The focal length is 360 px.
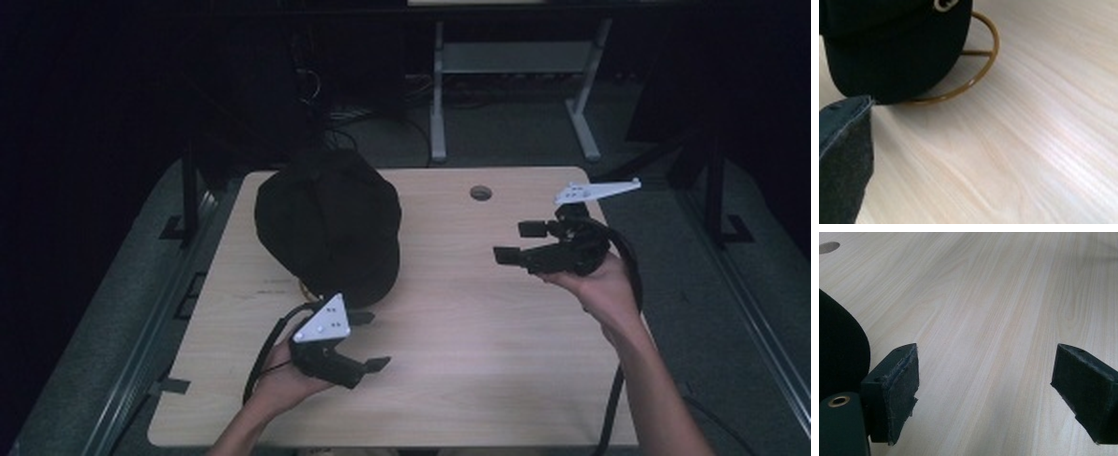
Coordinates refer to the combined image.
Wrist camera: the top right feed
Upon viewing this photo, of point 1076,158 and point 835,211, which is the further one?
point 1076,158

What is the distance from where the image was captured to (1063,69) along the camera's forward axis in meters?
0.37

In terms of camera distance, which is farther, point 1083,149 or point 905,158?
point 905,158

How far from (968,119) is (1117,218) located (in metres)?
0.16

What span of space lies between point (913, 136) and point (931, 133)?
1.9 cm

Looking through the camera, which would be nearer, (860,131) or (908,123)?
(860,131)

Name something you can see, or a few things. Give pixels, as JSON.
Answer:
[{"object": "brass wire stand", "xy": [995, 51]}]

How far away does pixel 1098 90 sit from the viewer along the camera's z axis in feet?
1.13

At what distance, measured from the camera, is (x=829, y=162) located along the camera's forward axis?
0.07 metres

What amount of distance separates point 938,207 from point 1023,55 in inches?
7.37

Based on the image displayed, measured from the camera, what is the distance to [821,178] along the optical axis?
70 millimetres

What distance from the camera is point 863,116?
8.7 centimetres

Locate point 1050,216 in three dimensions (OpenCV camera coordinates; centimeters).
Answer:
(6.4, 8.1, 28.6)

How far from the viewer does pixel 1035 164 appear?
316 millimetres

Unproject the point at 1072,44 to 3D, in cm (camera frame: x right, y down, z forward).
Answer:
(11.3, -7.4, 39.1)

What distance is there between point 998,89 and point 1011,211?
0.430 feet

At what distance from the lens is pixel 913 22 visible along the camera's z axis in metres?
0.27

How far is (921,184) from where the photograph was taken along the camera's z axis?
1.088 ft
